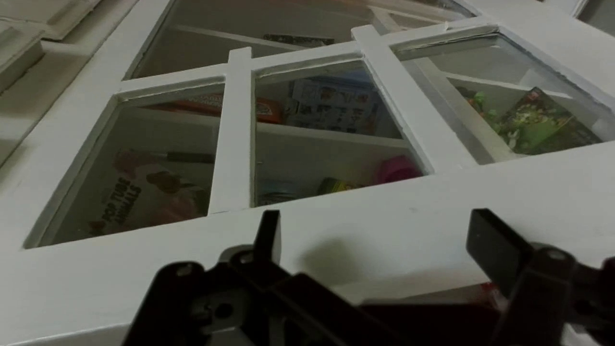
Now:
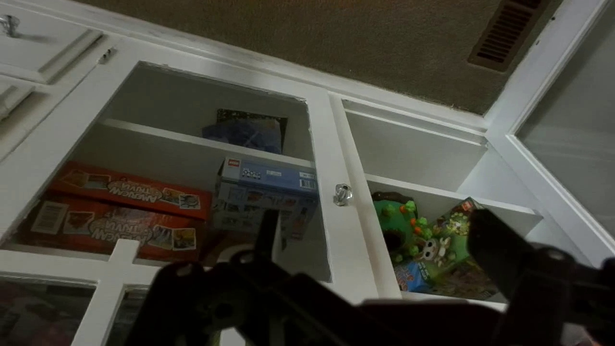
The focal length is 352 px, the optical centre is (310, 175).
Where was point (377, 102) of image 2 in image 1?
[421, 14]
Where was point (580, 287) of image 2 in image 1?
on the gripper
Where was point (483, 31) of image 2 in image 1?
out of view
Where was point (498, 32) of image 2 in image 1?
out of view
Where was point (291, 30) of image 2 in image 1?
out of view
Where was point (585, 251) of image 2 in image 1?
out of view
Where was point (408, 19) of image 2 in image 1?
out of view
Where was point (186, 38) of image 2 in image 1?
out of view
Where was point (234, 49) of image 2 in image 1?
out of view
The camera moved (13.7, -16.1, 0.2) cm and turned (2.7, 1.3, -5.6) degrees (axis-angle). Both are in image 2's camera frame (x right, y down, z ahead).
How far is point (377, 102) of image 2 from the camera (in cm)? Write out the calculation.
Same point in image 1: (421, 14)
Lens distortion: small
Without the rotation = (421, 14) rotated by (-2.7, -1.3, 5.6) degrees = (424, 46)
Parallax in y = 46 - 102 = -56 px
Pixels from centre = 46 - 175 = -129 px
Depth = (focal length * move down - pixels from centre * move ahead) / parallax = (352 * (-16.1) - (-129) * 0.2) / (-56) = (-5667.2 - (-25.8)) / (-56) = -5641.4 / (-56) = 100.7 cm
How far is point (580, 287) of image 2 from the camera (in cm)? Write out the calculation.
Same point in image 1: it moves with the camera, so can't triangulate
Estimated depth: about 10.8 cm
